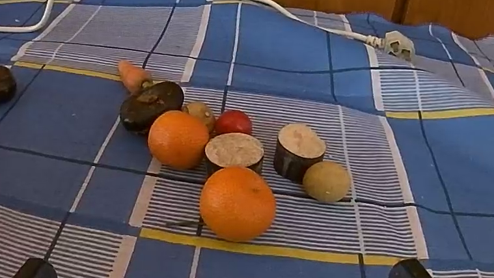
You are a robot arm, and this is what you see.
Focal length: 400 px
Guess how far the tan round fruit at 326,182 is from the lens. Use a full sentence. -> Relative to the camera, the tan round fruit at 326,182 sits at a depth of 0.237 m.
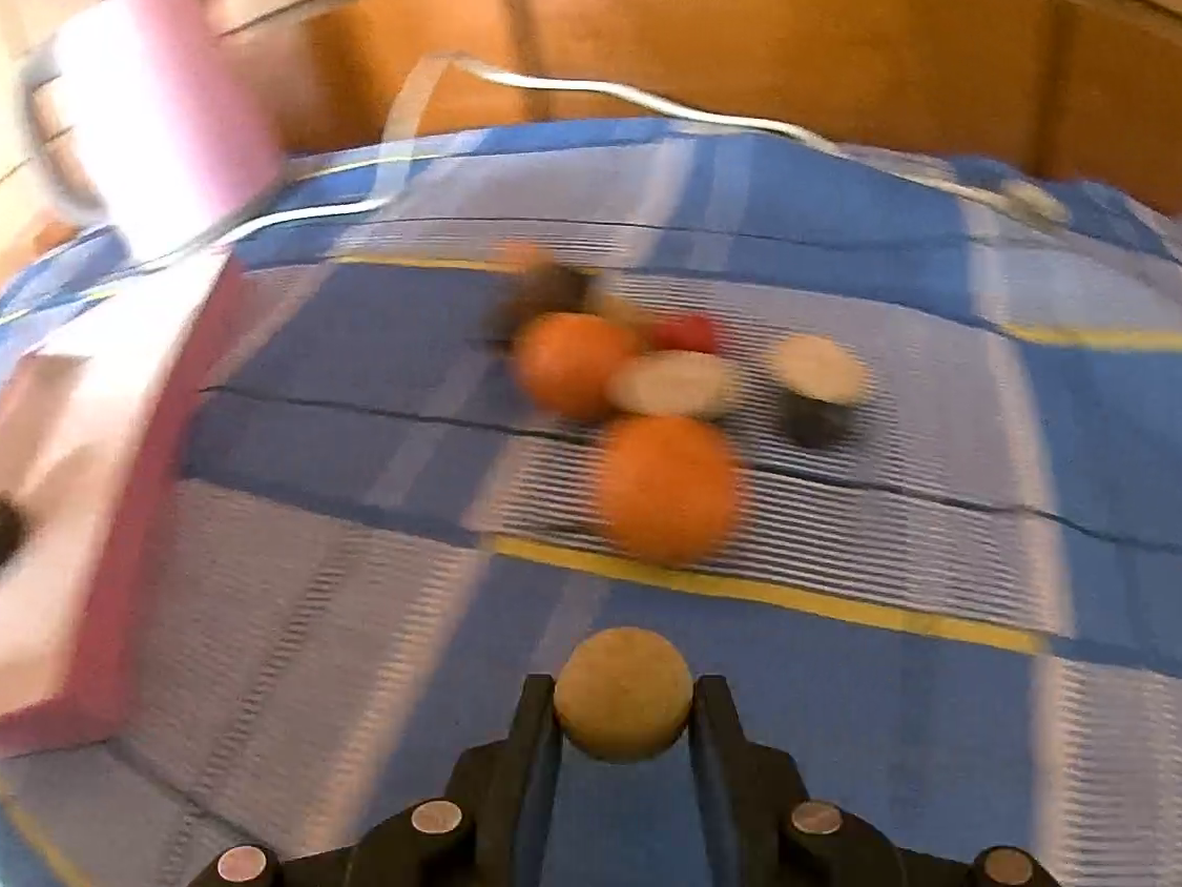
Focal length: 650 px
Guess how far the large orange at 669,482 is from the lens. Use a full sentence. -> Relative to the camera, the large orange at 669,482 sits at a depth of 0.158 m.
